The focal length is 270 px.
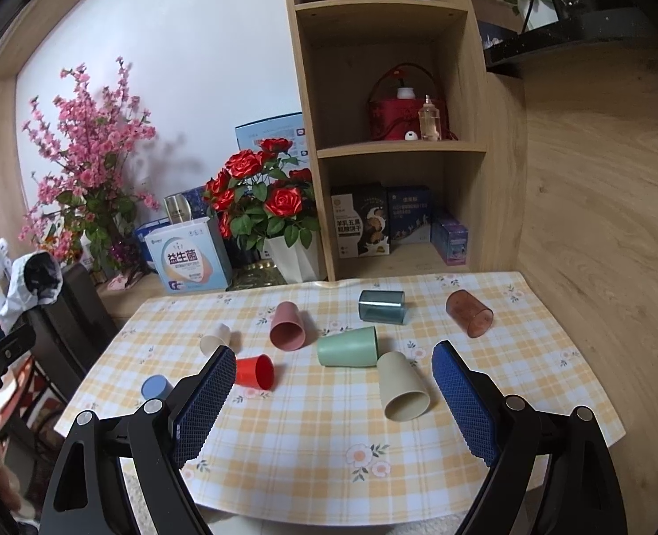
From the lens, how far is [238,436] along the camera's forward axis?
1.187 ft

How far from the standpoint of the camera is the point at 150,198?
893 mm

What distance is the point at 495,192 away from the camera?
1.892 feet

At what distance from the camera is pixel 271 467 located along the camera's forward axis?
0.31 metres

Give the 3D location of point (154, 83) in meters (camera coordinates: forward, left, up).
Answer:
(0.764, 0.714, 0.766)

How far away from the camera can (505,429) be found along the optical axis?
2.31 inches

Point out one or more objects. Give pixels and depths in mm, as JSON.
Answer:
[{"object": "wooden shelf", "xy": [398, 147], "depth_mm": 549}, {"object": "red cup", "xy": [255, 372], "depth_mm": 420}]

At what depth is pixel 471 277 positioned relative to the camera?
0.67 m

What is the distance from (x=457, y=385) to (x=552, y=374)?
47.7 cm

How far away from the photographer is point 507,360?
16.29 inches

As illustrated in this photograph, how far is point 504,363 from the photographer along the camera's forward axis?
1.343ft

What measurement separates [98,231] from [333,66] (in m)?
1.16

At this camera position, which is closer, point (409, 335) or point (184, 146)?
point (409, 335)

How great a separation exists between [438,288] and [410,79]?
0.66 meters

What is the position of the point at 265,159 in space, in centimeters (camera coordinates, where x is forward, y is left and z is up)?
(56.4, 14.1, 24.1)

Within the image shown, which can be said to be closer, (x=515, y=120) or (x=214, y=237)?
(x=515, y=120)

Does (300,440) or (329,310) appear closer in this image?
(300,440)

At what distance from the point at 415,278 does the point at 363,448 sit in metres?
0.48
